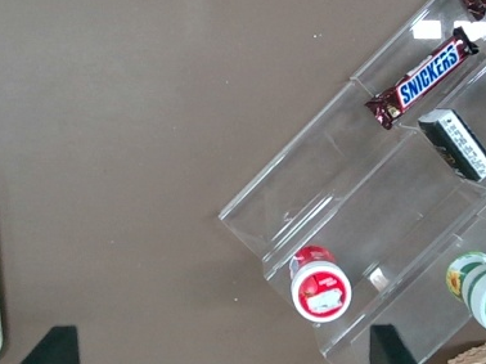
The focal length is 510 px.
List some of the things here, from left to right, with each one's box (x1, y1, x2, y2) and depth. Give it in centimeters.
1. white red canister: [289, 246, 351, 323], 41.7 cm
2. brown chocolate bar: [365, 27, 478, 130], 53.3 cm

